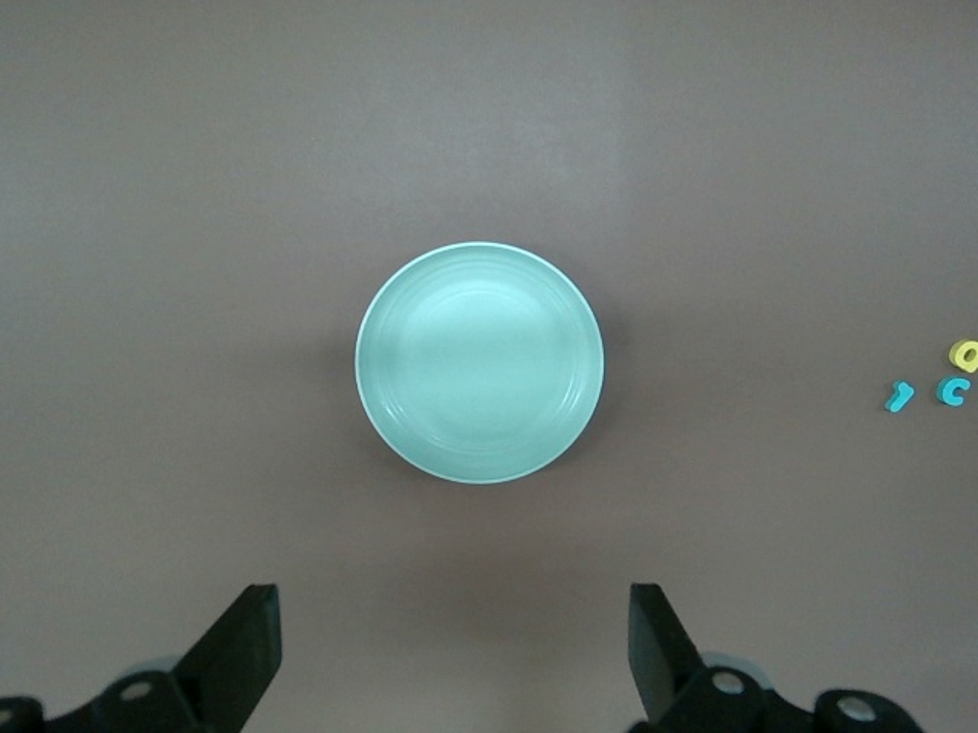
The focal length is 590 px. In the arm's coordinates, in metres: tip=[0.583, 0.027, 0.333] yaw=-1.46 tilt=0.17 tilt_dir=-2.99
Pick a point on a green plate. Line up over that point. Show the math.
Green plate: at (480, 355)
Where the gripper would land: (477, 343)
Error right in the image: about 0.003 m
Error up in the image: about -0.010 m
Image right, in the arm's axes = (cos(yaw), sin(yaw)) = (cos(-1.46), sin(-1.46)) = (0.111, -0.994)
Image up, in the arm's axes = (-sin(yaw), cos(yaw)) = (0.994, 0.111)
Move = error right * image right + error up * image up = 0.003 * (0.111, -0.994) + (-0.010) * (0.994, 0.111) = (-0.010, -0.004) m
Target = tip + move = (0.583, 0.027) + (-0.010, -0.004) = (0.573, 0.023) m
Length of the move = sqrt((-0.010)^2 + (-0.004)^2) = 0.011 m
Lined up before moving (within 0.02 m)? 0.011 < 0.02, so yes
